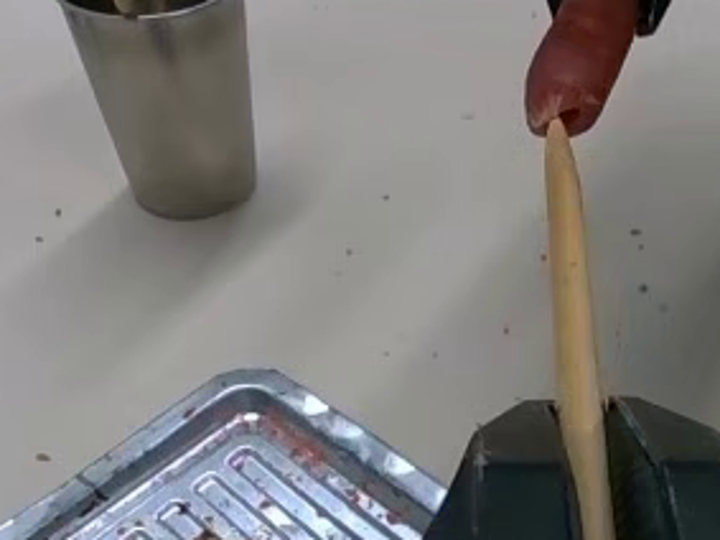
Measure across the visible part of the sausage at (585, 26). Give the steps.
Actual span ≈ 1.4 cm
Edge pixels: (555, 13), (629, 46)
Apparent span = √((629 - 555)² + (46 - 13)²) = 81 px
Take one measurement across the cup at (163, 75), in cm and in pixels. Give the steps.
Actual span ≈ 5.2 cm
Edge pixels: (89, 79), (247, 71)
Apparent span = √((247 - 89)² + (79 - 71)²) = 158 px
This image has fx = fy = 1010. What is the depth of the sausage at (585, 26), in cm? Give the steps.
Distance from the camera = focal length · actual span / apparent span = 1010 · 1.4 / 81 = 17.5 cm
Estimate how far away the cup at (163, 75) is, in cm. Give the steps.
Distance from the camera = focal length · actual span / apparent span = 1010 · 5.2 / 158 = 33.2 cm
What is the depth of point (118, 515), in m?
0.267
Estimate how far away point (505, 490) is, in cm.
7.5
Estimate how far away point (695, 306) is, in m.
0.344
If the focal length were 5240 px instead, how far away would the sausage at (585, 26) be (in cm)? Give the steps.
Distance from the camera = focal length · actual span / apparent span = 5240 · 1.4 / 81 = 90.6 cm
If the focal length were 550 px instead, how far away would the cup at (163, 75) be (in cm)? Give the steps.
Distance from the camera = focal length · actual span / apparent span = 550 · 5.2 / 158 = 18.1 cm
